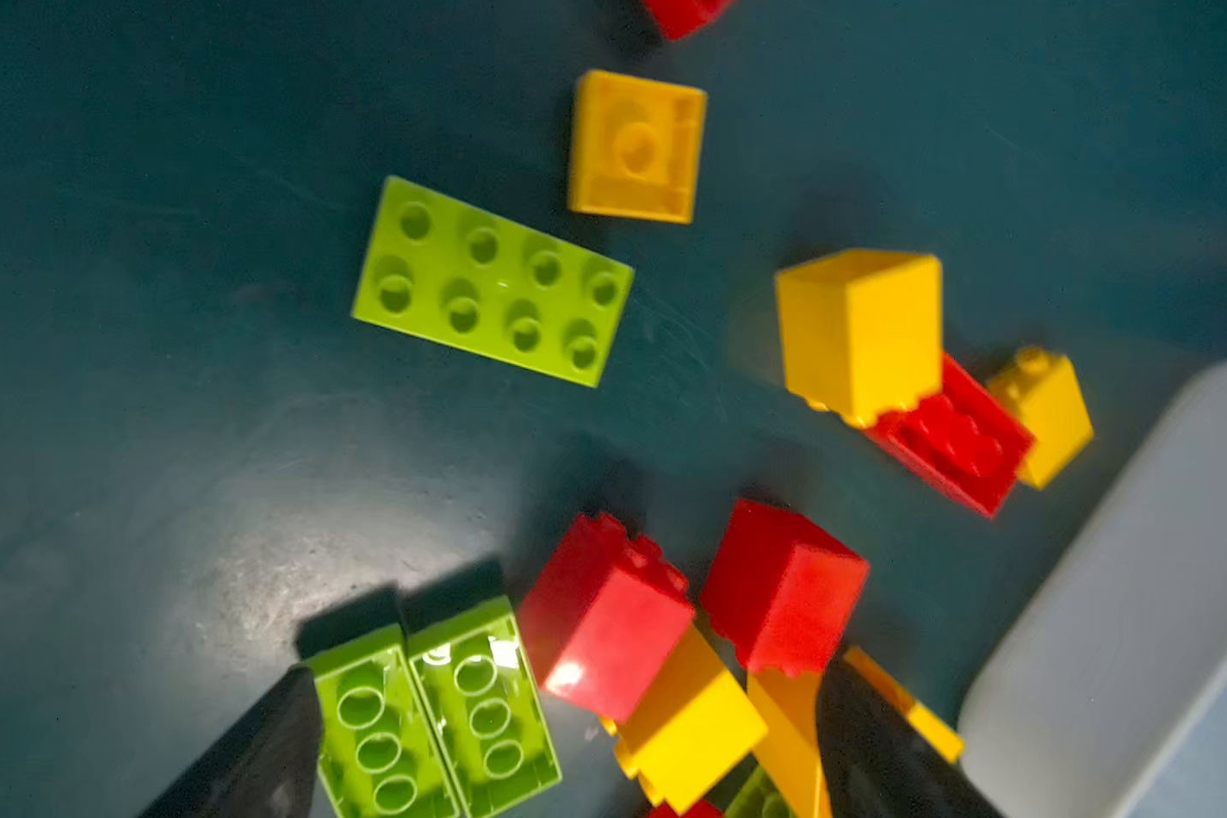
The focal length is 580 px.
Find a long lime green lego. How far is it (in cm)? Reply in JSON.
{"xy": [465, 281], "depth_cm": 13.5}
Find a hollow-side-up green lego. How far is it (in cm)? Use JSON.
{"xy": [384, 772], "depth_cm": 17.0}
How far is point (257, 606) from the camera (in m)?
0.161
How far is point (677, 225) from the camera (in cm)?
17.3
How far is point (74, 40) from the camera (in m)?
0.123
